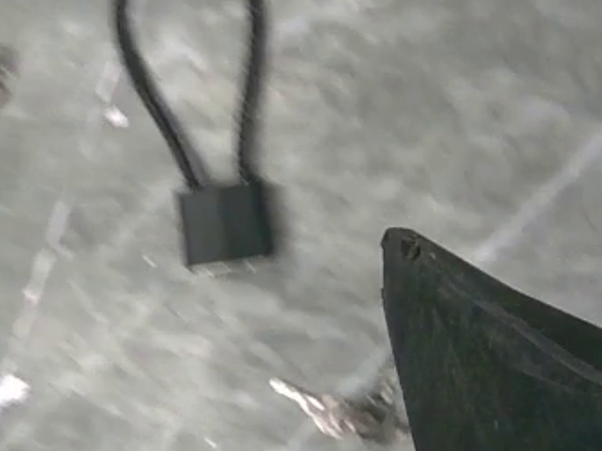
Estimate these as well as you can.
**How far is the spot at pixel <477, 138> from me, looking through this camera? Report lengths in metres. Roughly is fine.**
0.30 m

**Find the distance between the spot at pixel <140, 249> and the camera. Report lengths in metres. Roughly is fine.**
0.32 m

**please estimate depth for the spot at pixel <226, 430>
Report lengths in metres. Roughly is fine.**
0.32 m

**Give me the depth of the spot at pixel <65, 201>. Report lengths in metres. Roughly is fine.**
0.32 m

**Tell me if the spot at pixel <584, 54> is nearer to the camera than 0.6 m. True or false?**
True

**Depth estimate for the spot at pixel <154, 439>, please. Report lengths in metres. Roughly is fine.**
0.32 m

**camera to the spot at pixel <266, 331> distance pls
Report lengths in metres. Roughly is fine.**
0.31 m

